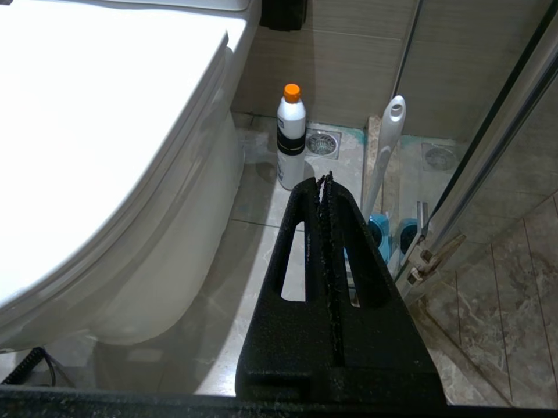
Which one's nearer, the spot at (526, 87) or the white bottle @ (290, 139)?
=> the spot at (526, 87)
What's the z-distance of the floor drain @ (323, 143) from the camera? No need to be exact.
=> roughly 103 cm
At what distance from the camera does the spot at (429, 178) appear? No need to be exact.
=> roughly 48 cm
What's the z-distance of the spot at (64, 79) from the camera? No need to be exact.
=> roughly 46 cm
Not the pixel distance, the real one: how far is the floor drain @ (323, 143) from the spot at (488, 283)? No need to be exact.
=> roughly 53 cm
